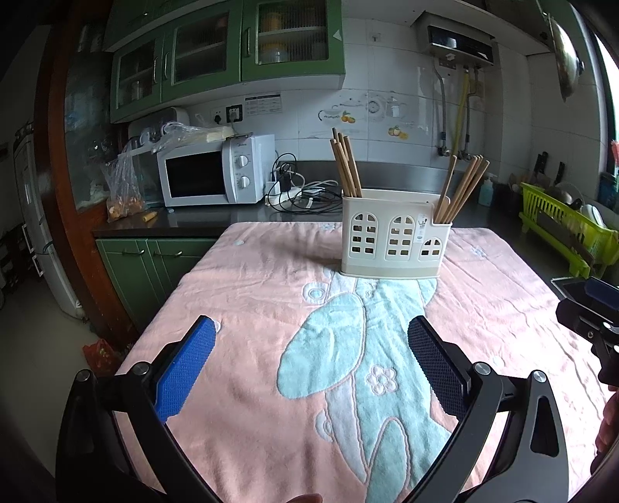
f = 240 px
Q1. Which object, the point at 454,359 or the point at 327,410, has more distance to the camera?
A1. It's the point at 327,410.

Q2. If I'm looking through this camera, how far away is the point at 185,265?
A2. About 30.2 inches from the camera.

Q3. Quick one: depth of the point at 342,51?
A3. Around 23.3 inches.

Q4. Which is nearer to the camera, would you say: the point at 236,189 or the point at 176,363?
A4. The point at 176,363, by the look of it.

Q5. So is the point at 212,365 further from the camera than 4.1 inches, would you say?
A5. Yes.

